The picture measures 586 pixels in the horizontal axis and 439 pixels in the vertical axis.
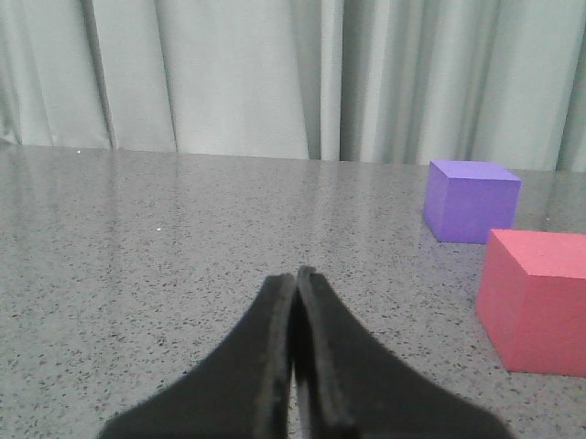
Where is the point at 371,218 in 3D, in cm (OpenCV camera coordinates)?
(7.7, 1.9, 44.6)

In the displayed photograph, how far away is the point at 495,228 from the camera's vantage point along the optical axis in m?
0.390

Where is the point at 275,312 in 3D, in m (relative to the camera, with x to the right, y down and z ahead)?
(-0.004, 0.023, 0.089)

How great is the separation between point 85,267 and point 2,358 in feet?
0.332

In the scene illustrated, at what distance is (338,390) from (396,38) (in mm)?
623

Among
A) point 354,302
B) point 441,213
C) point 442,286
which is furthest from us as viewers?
point 441,213

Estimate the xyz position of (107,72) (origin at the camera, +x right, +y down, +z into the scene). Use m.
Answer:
(-0.256, -0.174, 0.622)

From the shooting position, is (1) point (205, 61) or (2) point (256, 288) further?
(1) point (205, 61)

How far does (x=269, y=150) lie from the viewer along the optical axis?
25.96 inches

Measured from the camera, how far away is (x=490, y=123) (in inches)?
25.78

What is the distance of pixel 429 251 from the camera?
0.380m

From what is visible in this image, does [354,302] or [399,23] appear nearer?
[354,302]

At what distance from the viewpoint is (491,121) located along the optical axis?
653 mm

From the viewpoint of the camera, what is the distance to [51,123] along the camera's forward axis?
65.6cm

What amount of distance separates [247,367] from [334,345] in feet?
0.052

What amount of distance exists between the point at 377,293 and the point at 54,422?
202mm

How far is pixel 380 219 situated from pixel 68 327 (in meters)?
0.288

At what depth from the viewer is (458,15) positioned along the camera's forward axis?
1.944 feet

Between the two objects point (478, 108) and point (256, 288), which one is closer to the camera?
point (256, 288)

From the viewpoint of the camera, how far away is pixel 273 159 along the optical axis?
651mm

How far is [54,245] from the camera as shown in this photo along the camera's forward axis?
1.203ft

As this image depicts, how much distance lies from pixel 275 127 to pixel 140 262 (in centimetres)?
35.0

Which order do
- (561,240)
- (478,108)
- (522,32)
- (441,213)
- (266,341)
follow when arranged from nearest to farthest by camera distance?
(266,341), (561,240), (441,213), (522,32), (478,108)
